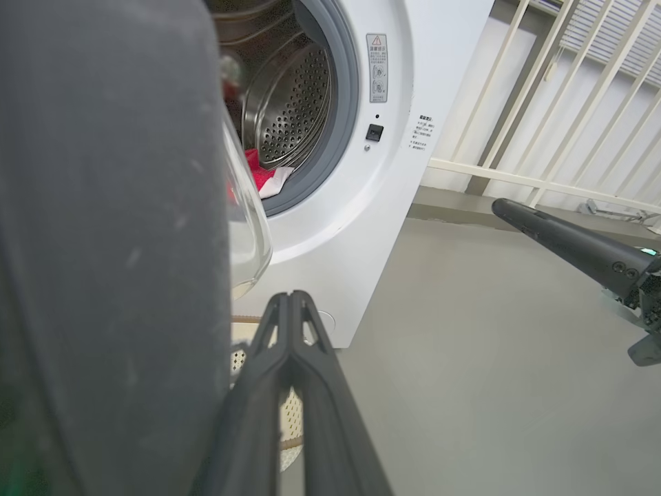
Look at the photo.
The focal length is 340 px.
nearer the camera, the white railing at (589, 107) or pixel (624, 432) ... Pixel (624, 432).
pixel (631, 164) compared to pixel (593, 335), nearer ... Pixel (593, 335).
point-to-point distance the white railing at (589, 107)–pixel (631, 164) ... 0.43 m.
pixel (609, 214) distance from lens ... 1.57 m.
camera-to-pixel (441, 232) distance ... 1.30 m.
